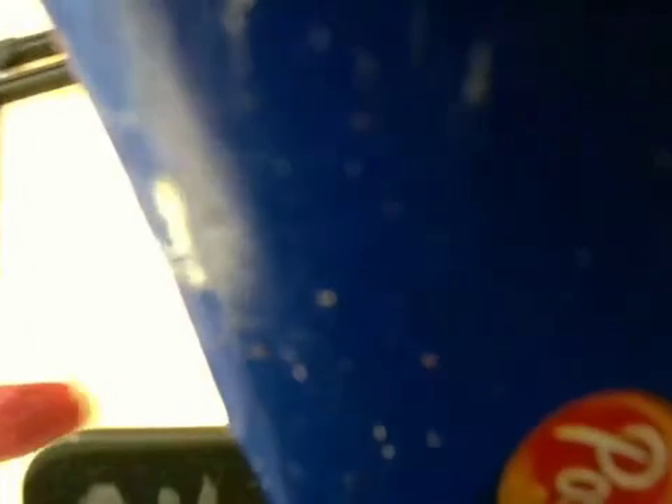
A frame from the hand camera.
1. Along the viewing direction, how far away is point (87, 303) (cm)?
47.0 cm
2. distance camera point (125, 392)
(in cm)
43.4 cm
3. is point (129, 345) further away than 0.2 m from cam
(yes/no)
yes
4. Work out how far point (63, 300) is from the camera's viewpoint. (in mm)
474 mm
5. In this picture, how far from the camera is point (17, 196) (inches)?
20.4 in
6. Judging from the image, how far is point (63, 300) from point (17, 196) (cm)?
14.0 cm
